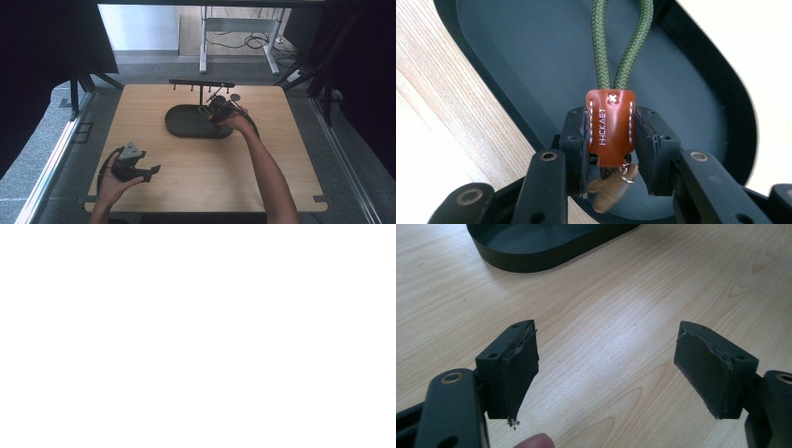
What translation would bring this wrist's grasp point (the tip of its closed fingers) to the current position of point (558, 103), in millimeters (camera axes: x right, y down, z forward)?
(-39, -14, 59)

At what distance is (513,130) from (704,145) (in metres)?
0.161

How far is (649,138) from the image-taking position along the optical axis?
0.079 metres

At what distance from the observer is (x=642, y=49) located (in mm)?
180

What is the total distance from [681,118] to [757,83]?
0.268 ft

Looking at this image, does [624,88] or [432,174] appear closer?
[624,88]

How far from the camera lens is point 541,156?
0.070m

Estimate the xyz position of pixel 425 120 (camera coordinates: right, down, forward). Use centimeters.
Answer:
(-13.8, 0.7, 16.5)

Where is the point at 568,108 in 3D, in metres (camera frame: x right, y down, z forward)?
(-0.021, -0.003, 0.171)

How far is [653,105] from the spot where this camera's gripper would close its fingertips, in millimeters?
76

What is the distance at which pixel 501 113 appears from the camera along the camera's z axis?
16.9cm

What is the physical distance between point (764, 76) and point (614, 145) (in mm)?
181

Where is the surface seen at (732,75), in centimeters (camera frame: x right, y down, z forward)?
(10.4, -2.7, 15.1)

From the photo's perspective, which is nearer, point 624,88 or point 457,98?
point 624,88

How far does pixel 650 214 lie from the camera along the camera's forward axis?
163mm

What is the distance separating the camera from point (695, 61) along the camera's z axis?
0.177 m

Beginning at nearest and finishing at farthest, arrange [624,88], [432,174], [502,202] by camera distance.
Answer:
[502,202] < [624,88] < [432,174]

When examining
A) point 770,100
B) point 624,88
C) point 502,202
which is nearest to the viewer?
point 502,202

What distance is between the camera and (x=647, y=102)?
0.175 meters

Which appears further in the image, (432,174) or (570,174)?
(432,174)

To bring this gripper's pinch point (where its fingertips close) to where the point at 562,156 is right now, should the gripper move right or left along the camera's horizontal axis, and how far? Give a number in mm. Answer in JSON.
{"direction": "left", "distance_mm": 20}

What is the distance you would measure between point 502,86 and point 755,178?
231 millimetres

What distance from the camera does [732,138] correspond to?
0.166 metres

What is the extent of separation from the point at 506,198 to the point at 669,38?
0.179m

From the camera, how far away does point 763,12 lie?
19.4cm

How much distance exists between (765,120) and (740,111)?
46 millimetres

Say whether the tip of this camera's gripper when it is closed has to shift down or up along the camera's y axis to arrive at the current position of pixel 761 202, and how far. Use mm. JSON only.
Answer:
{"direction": "down", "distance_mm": 20}
